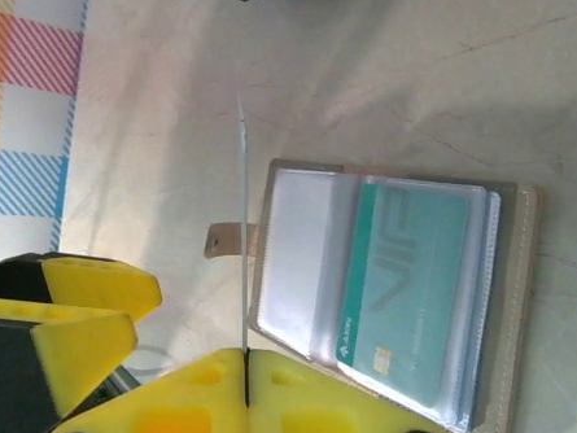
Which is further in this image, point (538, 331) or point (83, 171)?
point (83, 171)

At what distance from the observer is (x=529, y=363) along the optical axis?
19.5cm

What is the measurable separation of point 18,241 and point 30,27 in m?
0.290

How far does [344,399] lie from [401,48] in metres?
0.205

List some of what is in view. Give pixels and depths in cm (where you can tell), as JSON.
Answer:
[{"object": "pocketed card", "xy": [406, 288], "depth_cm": 22.6}, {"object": "holder", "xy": [297, 249], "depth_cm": 28.6}, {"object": "held card", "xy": [244, 249]}]

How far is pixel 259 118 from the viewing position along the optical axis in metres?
0.325

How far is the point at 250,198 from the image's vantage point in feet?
1.077

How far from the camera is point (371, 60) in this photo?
0.257 meters

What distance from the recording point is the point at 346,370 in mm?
251

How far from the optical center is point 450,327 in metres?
0.209

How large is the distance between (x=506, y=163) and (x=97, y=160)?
0.450m

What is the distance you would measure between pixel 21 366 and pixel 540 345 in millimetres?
185

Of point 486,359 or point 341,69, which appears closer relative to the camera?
point 486,359

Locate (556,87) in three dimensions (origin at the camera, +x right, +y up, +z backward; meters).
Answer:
(0.097, 0.047, -0.192)

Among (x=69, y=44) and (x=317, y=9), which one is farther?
(x=69, y=44)

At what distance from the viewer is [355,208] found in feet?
0.836

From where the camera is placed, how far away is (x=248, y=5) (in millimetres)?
340

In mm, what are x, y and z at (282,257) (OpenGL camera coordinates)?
(-4, -23, -295)
